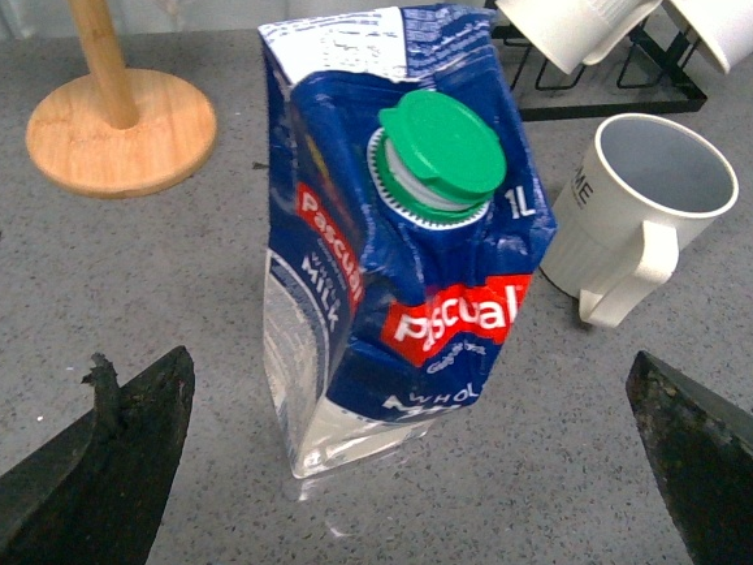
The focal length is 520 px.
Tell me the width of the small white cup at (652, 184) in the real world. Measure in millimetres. About 73 millimetres
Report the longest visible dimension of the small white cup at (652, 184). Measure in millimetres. About 120 millimetres
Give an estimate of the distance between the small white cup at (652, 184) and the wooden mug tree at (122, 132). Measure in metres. About 0.361 metres
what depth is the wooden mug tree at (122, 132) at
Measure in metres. About 0.366 metres
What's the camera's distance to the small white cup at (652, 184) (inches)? About 13.1 inches
